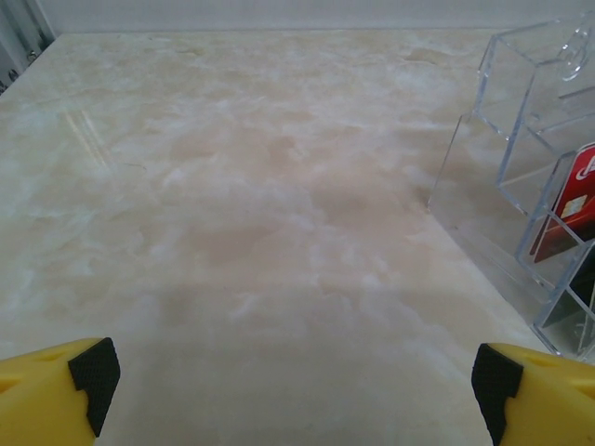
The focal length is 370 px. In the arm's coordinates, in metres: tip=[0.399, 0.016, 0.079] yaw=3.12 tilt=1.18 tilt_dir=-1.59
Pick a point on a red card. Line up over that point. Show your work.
Red card: pixel (575, 203)
Going straight down, the gripper lands at: (293, 424)
Offset right in the picture ≈ 0.110 m
Offset up in the picture ≈ 0.065 m
Picture right, in the arm's axes = (cos(yaw), sin(yaw)) = (cos(3.12), sin(3.12)) = (-1.000, 0.022)
Picture up, in the arm's axes = (-sin(yaw), cos(yaw)) = (-0.022, -1.000)
Move = offset right × picture right + offset up × picture up = 0.110 × (-1.000, 0.022) + 0.065 × (-0.022, -1.000) = (-0.111, -0.063) m
New position = tip + move = (0.399, 0.016) + (-0.111, -0.063) = (0.288, -0.047) m
Length of the move = √((-0.111)² + (-0.063)²) = 0.128 m
Lined up already (within 0.02 m)? 0.128 ≥ 0.02, so no
